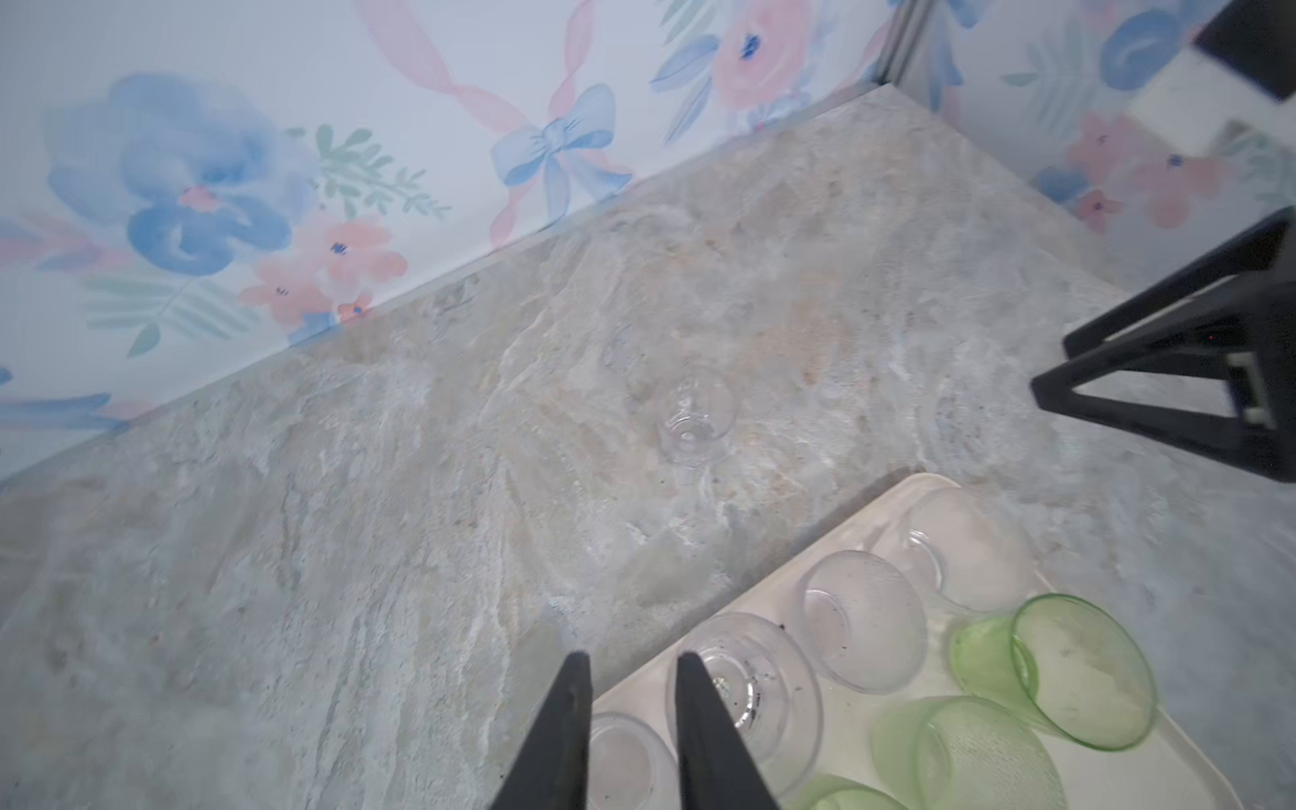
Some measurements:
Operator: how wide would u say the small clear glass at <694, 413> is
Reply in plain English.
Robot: The width across the small clear glass at <694, 413> works out to 7.5 cm.
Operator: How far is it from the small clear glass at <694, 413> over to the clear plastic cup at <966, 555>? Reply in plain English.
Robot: The distance from the small clear glass at <694, 413> to the clear plastic cup at <966, 555> is 24.0 cm.
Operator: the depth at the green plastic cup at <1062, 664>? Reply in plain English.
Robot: From the viewpoint of this photo, the green plastic cup at <1062, 664> is 31.0 cm away.
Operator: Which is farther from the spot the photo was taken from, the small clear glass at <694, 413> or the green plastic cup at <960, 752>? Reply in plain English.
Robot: Measured from the camera, the farther of the small clear glass at <694, 413> and the green plastic cup at <960, 752> is the small clear glass.
